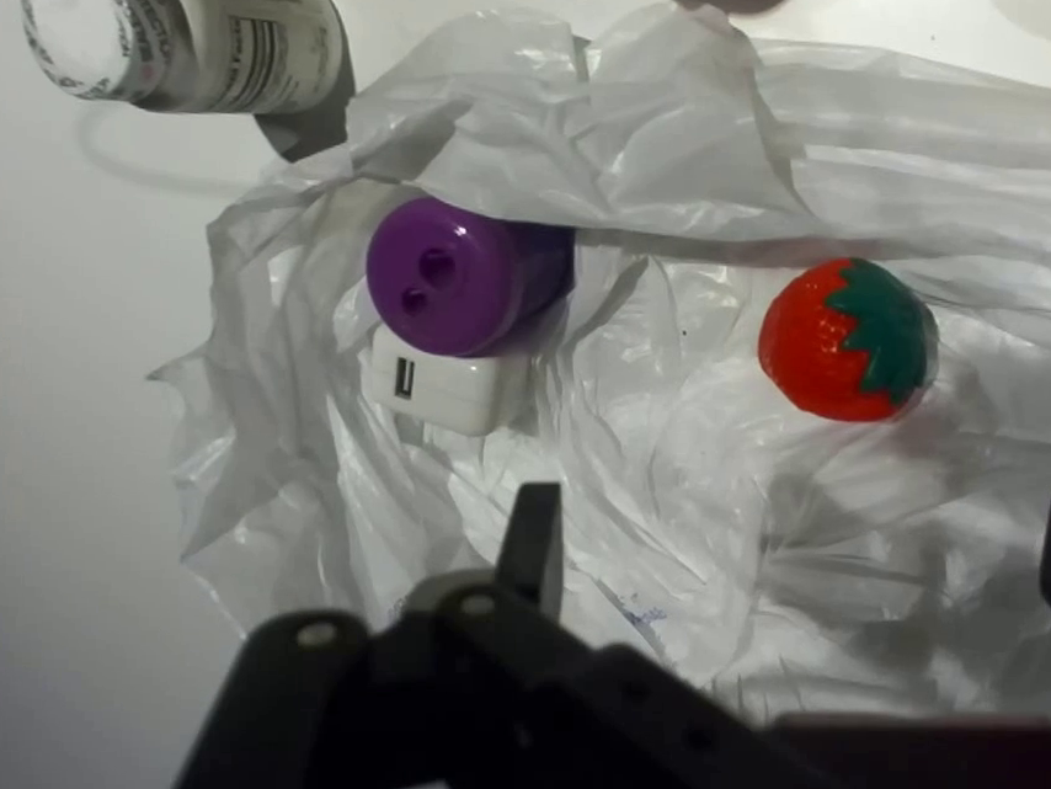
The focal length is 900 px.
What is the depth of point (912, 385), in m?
0.246
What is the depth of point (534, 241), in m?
0.276
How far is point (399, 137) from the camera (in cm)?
24.1
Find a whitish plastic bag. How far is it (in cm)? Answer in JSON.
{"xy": [659, 140], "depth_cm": 22.1}
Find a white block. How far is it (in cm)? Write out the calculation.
Position in the image: (447, 393)
Edge pixels: (363, 368), (526, 399)
Span in the image = sqrt((526 - 363)**2 + (399 - 368)**2) = 166 px
Actual span ~ 5.3 cm
Depth = focal length * actual span / span in the image = 900 * 5.3 / 166 = 28.7 cm
